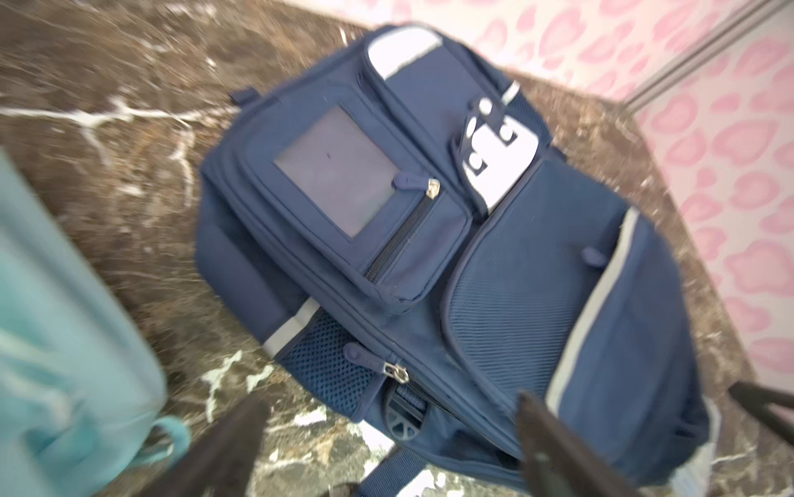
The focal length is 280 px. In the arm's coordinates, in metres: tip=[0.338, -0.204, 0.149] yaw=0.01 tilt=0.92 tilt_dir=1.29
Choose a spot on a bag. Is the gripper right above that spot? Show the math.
Bag: at (430, 241)
Spot straight below the gripper: (331, 392)
Error right in the image ≈ 0.067 m
Error up in the image ≈ 0.100 m
Image right, in the arm's axes = (cos(yaw), sin(yaw)) = (cos(0.01), sin(0.01)) = (1.000, 0.010)
Image up, in the arm's axes = (-sin(yaw), cos(yaw)) = (-0.010, 1.000)
Move = error right × image right + error up × image up = 0.067 × (1.000, 0.010) + 0.100 × (-0.010, 1.000) = (0.066, 0.101) m
New position = tip + move = (0.338, -0.204) + (0.066, 0.101) = (0.404, -0.103) m
Distance to move = √(0.066² + 0.101²) = 0.121 m
Lined up (within 0.02 m)? 0.121 ≥ 0.02, so no
